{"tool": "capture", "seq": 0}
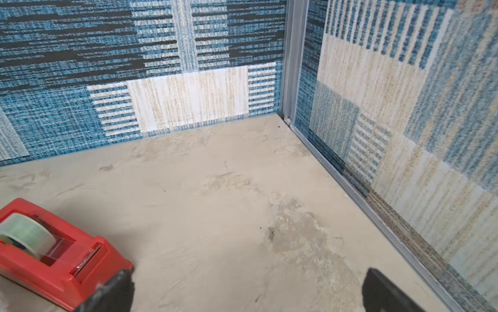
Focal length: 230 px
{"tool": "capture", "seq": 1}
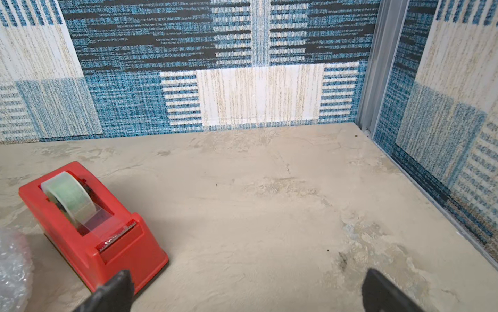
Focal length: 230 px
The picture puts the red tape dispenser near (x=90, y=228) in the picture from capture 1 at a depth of 20.8 cm.
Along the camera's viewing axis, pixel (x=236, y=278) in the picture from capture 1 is 22.8 cm out.
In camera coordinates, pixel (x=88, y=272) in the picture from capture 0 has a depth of 22.6 cm.
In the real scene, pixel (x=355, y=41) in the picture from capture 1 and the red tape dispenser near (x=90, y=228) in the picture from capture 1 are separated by 49.5 cm, point to point.
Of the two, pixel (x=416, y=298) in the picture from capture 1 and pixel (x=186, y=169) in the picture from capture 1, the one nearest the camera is pixel (x=416, y=298) in the picture from capture 1.
